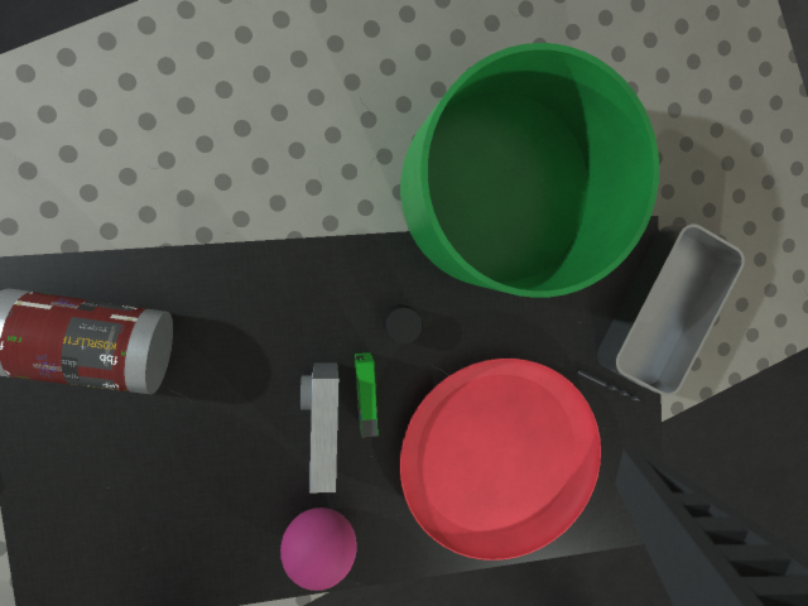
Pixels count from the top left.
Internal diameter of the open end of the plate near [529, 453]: 7.7 inches
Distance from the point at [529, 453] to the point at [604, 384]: 4.0 inches
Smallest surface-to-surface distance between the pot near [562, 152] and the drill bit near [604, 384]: 4.0 inches
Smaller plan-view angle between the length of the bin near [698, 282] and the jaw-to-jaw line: 64 deg
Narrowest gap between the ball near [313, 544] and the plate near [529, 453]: 2.1 inches
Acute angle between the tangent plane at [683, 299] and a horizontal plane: 0 deg
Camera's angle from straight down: 10 deg
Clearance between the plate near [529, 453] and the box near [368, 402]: 1.1 inches
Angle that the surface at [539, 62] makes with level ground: 90 deg
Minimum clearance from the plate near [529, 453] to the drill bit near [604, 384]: 0.7 inches
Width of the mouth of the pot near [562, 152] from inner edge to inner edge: 6.8 inches
